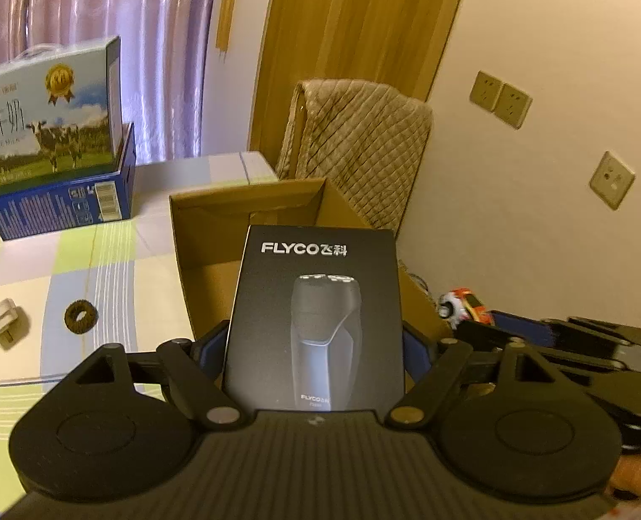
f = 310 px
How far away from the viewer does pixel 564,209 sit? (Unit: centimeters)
52.8 centimeters
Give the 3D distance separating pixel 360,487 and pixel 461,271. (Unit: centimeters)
87.8 centimeters
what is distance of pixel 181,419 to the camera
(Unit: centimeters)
5.6 centimeters
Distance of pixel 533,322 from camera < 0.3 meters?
yep
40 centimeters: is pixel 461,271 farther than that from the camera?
yep
